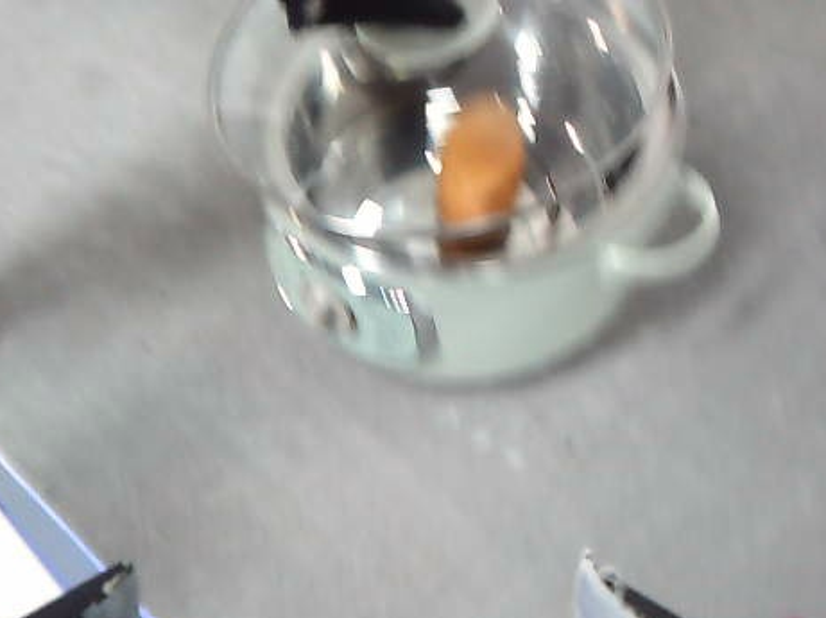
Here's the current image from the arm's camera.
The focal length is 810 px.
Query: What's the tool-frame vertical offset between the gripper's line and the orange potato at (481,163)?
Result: up 4.5 cm
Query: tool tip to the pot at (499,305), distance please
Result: around 31.4 cm
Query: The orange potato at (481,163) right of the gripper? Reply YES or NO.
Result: YES
